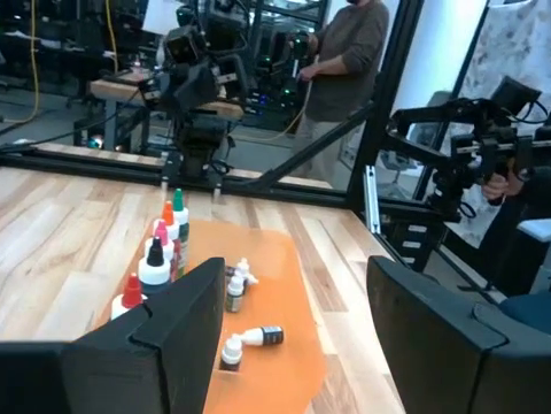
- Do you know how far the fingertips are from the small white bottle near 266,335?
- It measures 11.9 inches.
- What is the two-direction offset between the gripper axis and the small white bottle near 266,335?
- Move 0.4 inches left and 7.9 inches down.
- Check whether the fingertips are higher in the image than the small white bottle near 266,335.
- Yes.
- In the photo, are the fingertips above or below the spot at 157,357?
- In the photo, the fingertips are above the spot at 157,357.
